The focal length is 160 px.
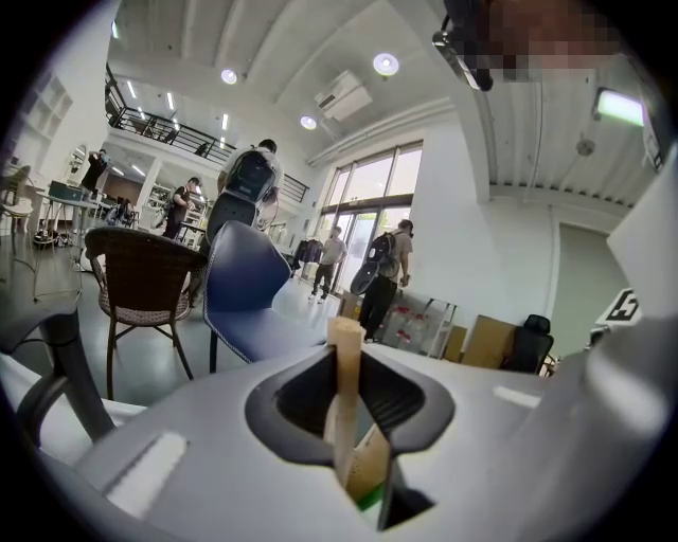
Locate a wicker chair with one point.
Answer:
(143, 281)

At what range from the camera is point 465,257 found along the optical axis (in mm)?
1971

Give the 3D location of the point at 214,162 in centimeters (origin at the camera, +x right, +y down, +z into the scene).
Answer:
(-382.2, -318.9, 344.3)

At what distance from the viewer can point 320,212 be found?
506.8 cm

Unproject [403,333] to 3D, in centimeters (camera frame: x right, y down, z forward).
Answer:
(73.7, 79.9, 183.7)

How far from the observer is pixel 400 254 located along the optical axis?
1.782 meters

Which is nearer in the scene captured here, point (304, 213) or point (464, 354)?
point (464, 354)

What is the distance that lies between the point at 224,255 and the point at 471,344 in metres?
2.590

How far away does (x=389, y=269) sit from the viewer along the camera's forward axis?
1.765 meters

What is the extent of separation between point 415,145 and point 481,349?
447.2 centimetres

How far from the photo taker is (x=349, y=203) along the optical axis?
425.6cm

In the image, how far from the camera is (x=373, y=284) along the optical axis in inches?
71.74

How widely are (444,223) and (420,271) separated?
0.870 metres

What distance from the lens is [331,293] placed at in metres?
4.049

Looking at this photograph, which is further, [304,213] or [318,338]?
[304,213]

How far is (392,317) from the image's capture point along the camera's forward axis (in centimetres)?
203.3

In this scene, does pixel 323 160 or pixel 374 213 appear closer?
pixel 374 213

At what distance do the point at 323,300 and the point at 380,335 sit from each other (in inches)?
55.06
